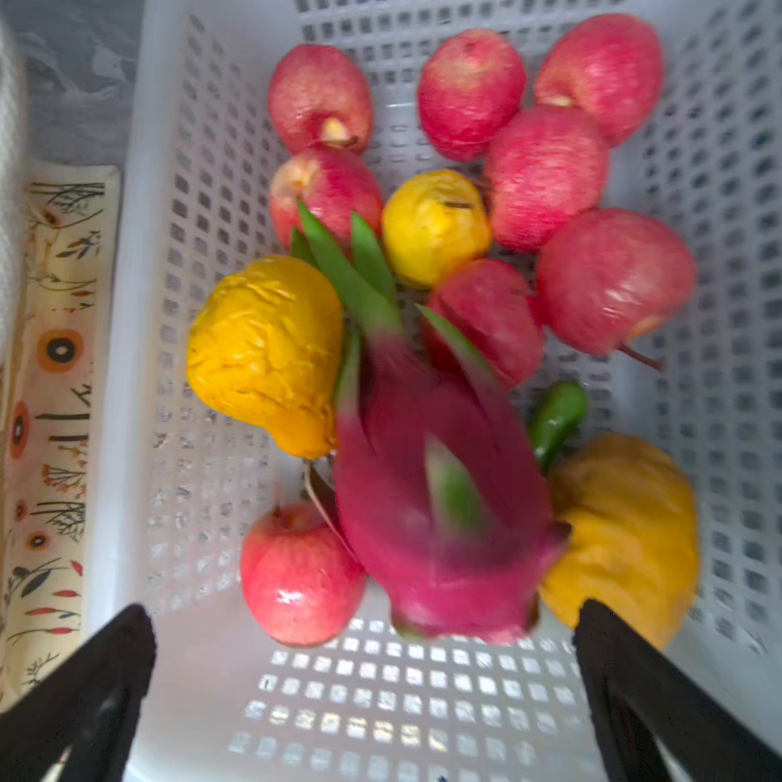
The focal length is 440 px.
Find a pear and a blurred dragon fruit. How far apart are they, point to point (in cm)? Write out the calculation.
Pear: at (265, 352), depth: about 15.4 cm
Blurred dragon fruit: at (438, 500), depth: about 14.2 cm
Offset across the image: about 7.5 cm
Depth offset = 15.4 - 14.2 = 1.2 cm
Total distance = sqrt(offset across the image^2 + depth offset^2) = sqrt(7.5^2 + 1.2^2) = 7.6 cm
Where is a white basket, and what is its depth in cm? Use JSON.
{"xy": [777, 339], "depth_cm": 15.9}
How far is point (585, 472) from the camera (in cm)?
18.9
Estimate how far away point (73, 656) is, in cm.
7.7
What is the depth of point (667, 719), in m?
0.069
